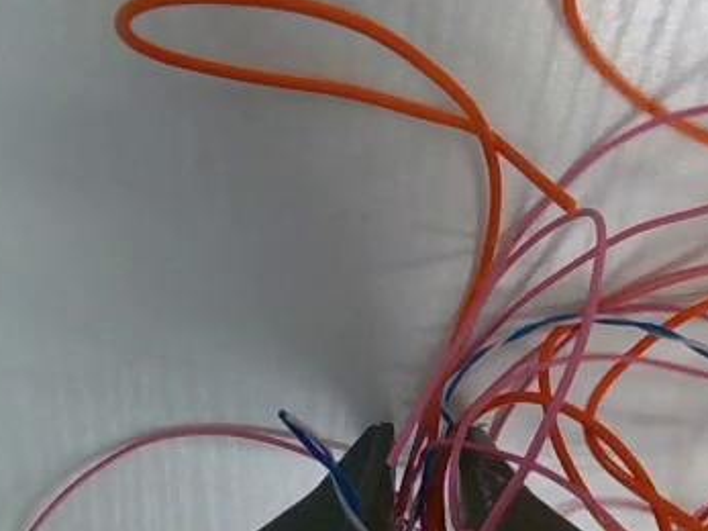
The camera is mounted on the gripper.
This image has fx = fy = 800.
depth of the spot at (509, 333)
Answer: 0.139 metres
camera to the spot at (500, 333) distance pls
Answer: 0.139 metres
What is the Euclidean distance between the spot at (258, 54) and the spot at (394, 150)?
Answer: 0.024 metres
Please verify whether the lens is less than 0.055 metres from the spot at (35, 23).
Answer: nope
